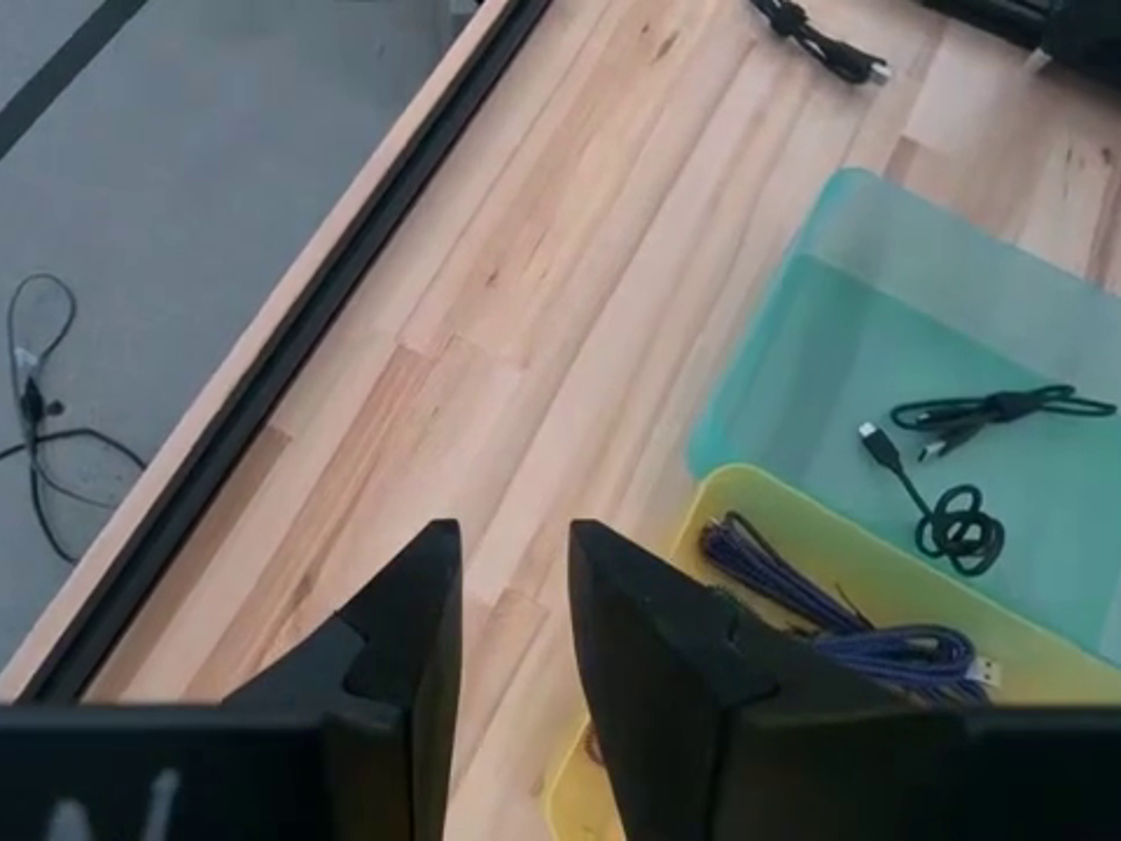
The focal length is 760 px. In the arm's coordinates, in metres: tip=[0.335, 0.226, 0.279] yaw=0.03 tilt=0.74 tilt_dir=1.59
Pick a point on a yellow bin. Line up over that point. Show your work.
Yellow bin: at (900, 592)
Spot straight below the gripper: (467, 687)
Offset right in the picture ≈ 0.207 m
Offset up in the picture ≈ 0.040 m
Picture right, in the arm's axes = (cos(yaw), sin(yaw)) = (cos(0.03), sin(0.03)) = (1.000, 0.030)
Picture up, in the arm's axes = (-sin(yaw), cos(yaw)) = (-0.030, 1.000)
Move = offset right × picture right + offset up × picture up = 0.207 × (1.000, 0.030) + 0.040 × (-0.030, 1.000) = (0.206, 0.046) m
Goal = tip + move = (0.335, 0.226) + (0.206, 0.046) = (0.541, 0.272) m
Distance to move = √(0.206² + 0.046²) = 0.211 m
Lined up before the move (within 0.02 m)? 0.211 ≥ 0.02, so no
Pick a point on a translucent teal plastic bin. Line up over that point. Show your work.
Translucent teal plastic bin: at (916, 311)
Spot straight below the gripper: (467, 687)
Offset right in the picture ≈ 0.275 m
Offset up in the picture ≈ 0.214 m
Picture right, in the arm's axes = (cos(yaw), sin(yaw)) = (cos(0.03), sin(0.03)) = (1.000, 0.030)
Picture up, in the arm's axes = (-sin(yaw), cos(yaw)) = (-0.030, 1.000)
Move = offset right × picture right + offset up × picture up = 0.275 × (1.000, 0.030) + 0.214 × (-0.030, 1.000) = (0.269, 0.222) m
Goal = tip + move = (0.335, 0.226) + (0.269, 0.222) = (0.604, 0.448) m
Distance to move = √(0.269² + 0.222²) = 0.349 m
Lined up before the move (within 0.02 m)? 0.349 ≥ 0.02, so no
